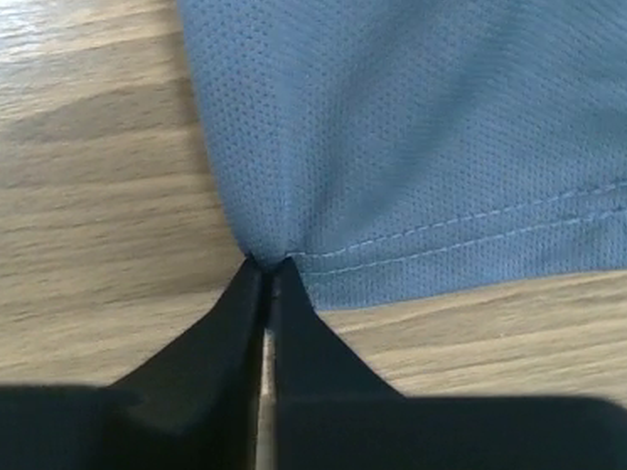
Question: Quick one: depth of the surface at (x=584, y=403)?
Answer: 1.4 in

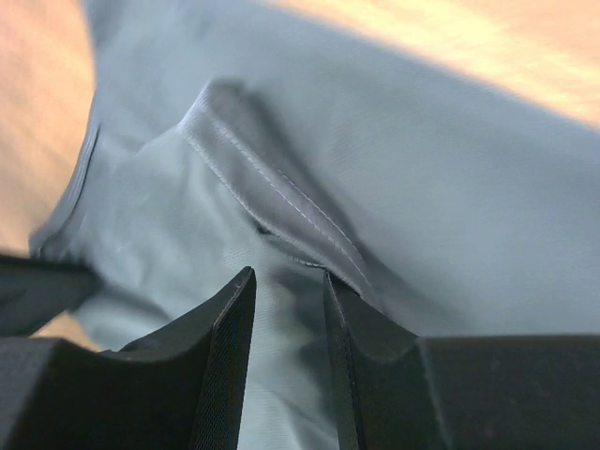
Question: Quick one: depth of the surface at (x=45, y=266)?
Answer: 8.0 in

